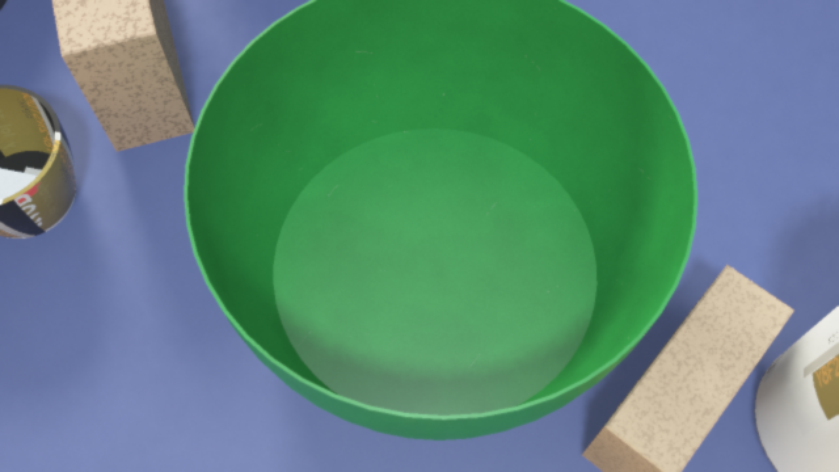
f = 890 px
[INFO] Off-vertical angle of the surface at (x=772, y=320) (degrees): 90°
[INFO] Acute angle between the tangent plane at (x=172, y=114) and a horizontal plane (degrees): 90°
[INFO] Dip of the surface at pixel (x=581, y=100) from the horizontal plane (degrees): 79°
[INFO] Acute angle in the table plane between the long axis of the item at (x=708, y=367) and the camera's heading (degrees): 39°
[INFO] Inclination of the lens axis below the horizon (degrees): 64°
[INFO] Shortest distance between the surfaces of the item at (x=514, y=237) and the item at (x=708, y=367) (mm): 10 mm
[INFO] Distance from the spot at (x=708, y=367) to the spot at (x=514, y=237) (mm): 99 mm
